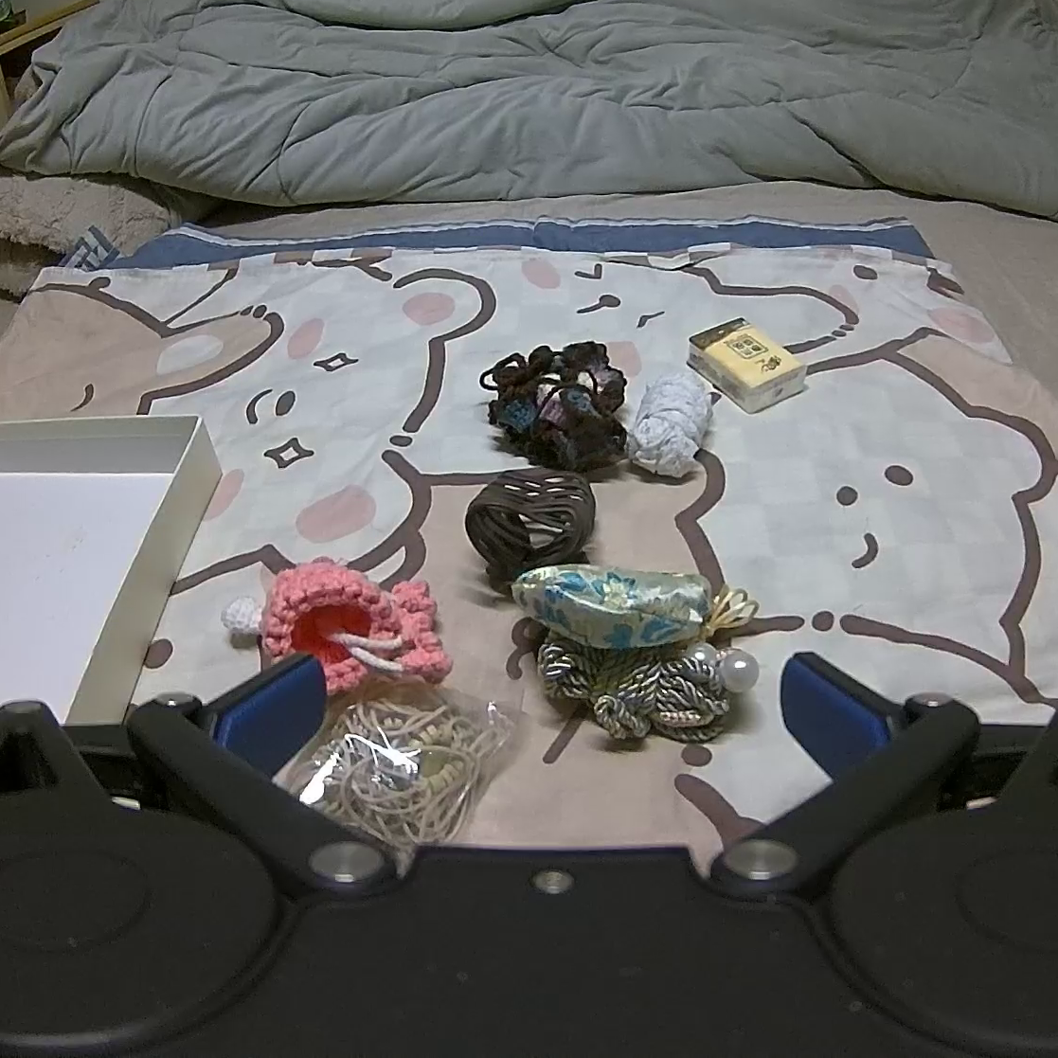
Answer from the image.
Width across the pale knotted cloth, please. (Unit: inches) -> 1.7 in
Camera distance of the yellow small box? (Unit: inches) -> 18.4 in
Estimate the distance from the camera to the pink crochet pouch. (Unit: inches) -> 10.9 in
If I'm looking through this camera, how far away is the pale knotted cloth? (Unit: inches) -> 16.3 in
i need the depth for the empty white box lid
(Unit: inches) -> 15.3 in
